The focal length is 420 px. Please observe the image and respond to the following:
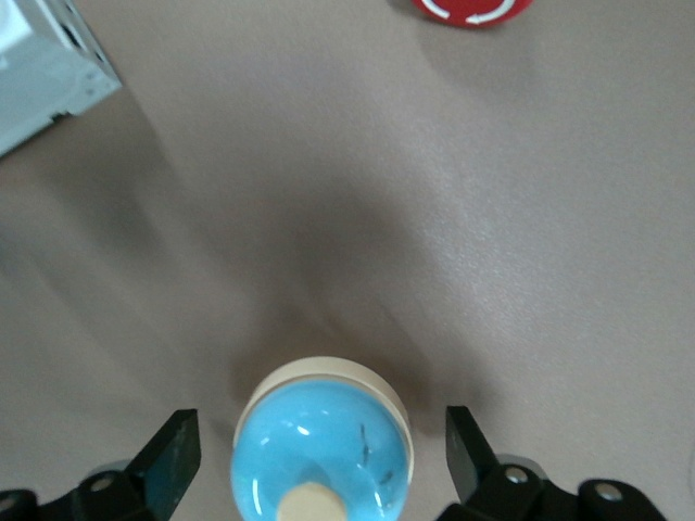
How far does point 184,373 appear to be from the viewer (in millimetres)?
156

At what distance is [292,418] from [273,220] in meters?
0.066

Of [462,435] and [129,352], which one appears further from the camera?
[129,352]

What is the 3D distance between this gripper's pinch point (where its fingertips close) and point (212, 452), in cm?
4.4

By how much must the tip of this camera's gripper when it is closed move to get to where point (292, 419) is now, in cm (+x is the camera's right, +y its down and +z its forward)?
(-0.6, -1.3, -4.0)

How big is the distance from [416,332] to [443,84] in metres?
0.085

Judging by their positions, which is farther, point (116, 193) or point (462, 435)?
point (116, 193)

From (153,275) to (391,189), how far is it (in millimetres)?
91

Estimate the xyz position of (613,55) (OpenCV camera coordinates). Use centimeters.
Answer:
(8.5, -6.7, 13.5)

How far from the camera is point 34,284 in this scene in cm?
15.4

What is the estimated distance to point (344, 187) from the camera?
14.5cm

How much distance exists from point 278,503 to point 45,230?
0.125 m

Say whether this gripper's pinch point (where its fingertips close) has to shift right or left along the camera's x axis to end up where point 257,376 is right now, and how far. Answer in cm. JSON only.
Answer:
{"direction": "left", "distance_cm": 2.3}

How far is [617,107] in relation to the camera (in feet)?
0.450

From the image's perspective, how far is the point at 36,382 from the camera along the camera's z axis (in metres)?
0.159

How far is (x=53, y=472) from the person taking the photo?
0.164 metres

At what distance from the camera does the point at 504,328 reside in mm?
148

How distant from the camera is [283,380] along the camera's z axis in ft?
0.458

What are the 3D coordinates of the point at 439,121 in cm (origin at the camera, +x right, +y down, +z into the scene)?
(3.0, -4.7, 14.0)

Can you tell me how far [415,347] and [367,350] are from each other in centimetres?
1.7

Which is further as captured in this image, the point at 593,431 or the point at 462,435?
the point at 593,431

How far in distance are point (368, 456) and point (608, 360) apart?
93 millimetres

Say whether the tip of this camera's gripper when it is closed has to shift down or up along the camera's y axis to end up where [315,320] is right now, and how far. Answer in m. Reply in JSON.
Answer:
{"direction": "up", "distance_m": 0.039}

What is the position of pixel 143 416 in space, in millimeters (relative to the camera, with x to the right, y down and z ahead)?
(-79, 59, 159)

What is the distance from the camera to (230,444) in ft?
0.521
